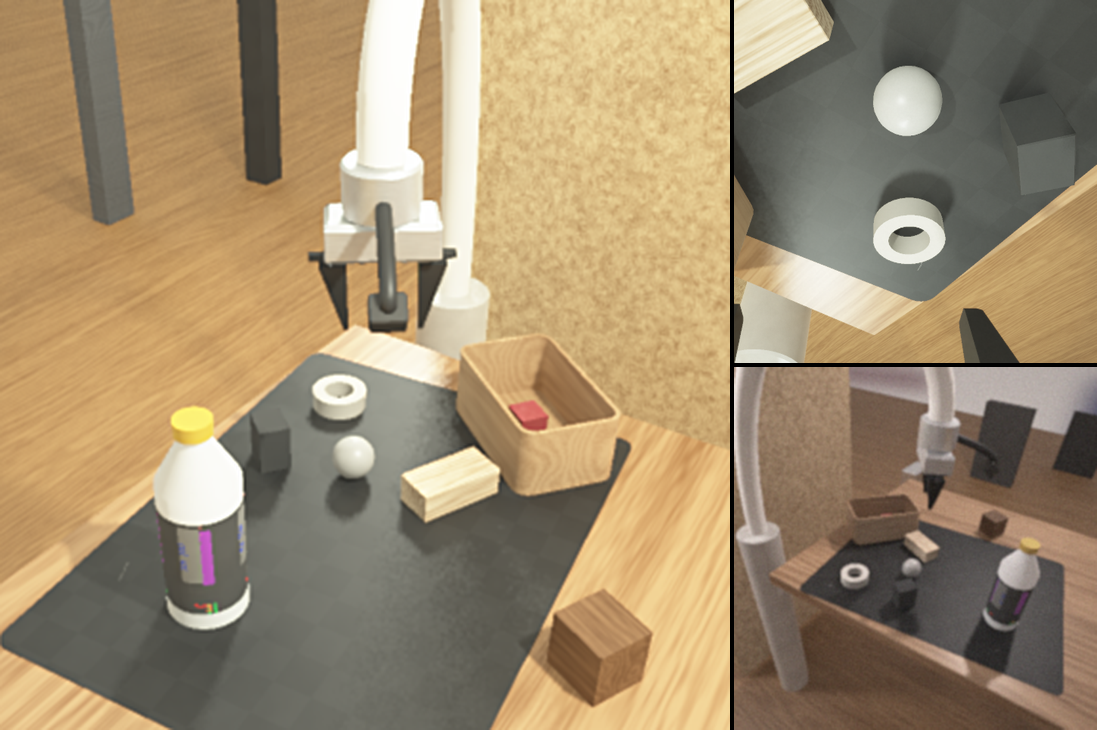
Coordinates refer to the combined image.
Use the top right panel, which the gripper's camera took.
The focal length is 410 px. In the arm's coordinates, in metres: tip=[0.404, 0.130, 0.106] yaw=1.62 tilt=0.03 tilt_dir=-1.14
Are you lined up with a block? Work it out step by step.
Block: pixel (744, 43)
Where the gripper would land: (867, 56)
Offset right in the picture ≈ -0.063 m
Offset up in the picture ≈ 0.016 m
Picture right, in the arm's axes = (cos(yaw), sin(yaw)) = (cos(1.62), sin(1.62)) = (-0.049, 0.999)
Picture up, in the arm's axes = (-sin(yaw), cos(yaw)) = (-0.999, -0.049)
Move = offset right × picture right + offset up × picture up = -0.063 × (-0.049, 0.999) + 0.016 × (-0.999, -0.049) = (-0.013, -0.064) m
Target = tip + move = (0.404, 0.130) + (-0.013, -0.064) = (0.391, 0.066) m
Length of the move = √((-0.013)² + (-0.064)²) = 0.065 m
Lined up (within 0.02 m)? 0.065 ≥ 0.02, so no
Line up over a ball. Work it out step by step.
Ball: pixel (907, 101)
Where the gripper would land: (867, 56)
Offset right in the picture ≈ 0.023 m
Offset up in the picture ≈ -0.008 m
Picture right, in the arm's axes = (cos(yaw), sin(yaw)) = (cos(1.62), sin(1.62)) = (-0.049, 0.999)
Picture up, in the arm's axes = (-sin(yaw), cos(yaw)) = (-0.999, -0.049)
Move = offset right × picture right + offset up × picture up = 0.023 × (-0.049, 0.999) + (-0.008) × (-0.999, -0.049) = (0.007, 0.023) m
Target = tip + move = (0.404, 0.130) + (0.007, 0.023) = (0.411, 0.153) m
Length of the move = √(0.007² + 0.023²) = 0.024 m
Lined up already (within 0.02 m)? 0.024 ≥ 0.02, so no
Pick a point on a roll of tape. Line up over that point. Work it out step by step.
Roll of tape: pixel (905, 217)
Where the gripper would land: (867, 56)
Offset right in the picture ≈ 0.032 m
Offset up in the picture ≈ -0.113 m
Picture right, in the arm's axes = (cos(yaw), sin(yaw)) = (cos(1.62), sin(1.62)) = (-0.049, 0.999)
Picture up, in the arm's axes = (-sin(yaw), cos(yaw)) = (-0.999, -0.049)
Move = offset right × picture right + offset up × picture up = 0.032 × (-0.049, 0.999) + (-0.113) × (-0.999, -0.049) = (0.111, 0.038) m
Target = tip + move = (0.404, 0.130) + (0.111, 0.038) = (0.515, 0.168) m
Length of the move = √(0.111² + 0.038²) = 0.117 m
Lined up already (within 0.02 m)? 0.117 ≥ 0.02, so no
